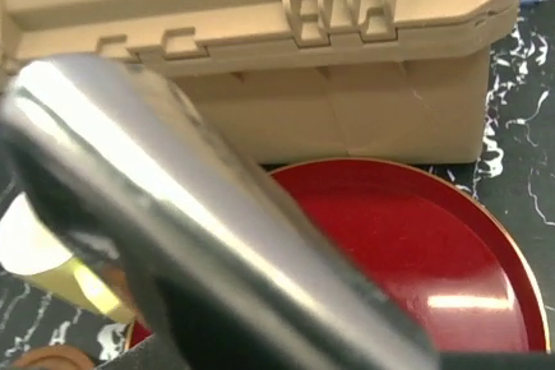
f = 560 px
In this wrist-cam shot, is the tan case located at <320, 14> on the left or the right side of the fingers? right
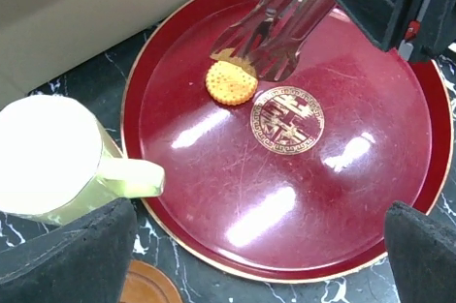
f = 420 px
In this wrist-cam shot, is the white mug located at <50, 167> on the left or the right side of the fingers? left
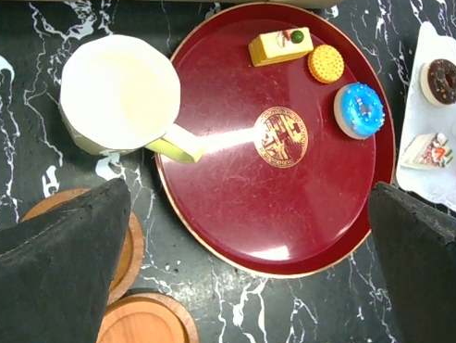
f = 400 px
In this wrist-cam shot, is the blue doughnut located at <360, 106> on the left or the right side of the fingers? right
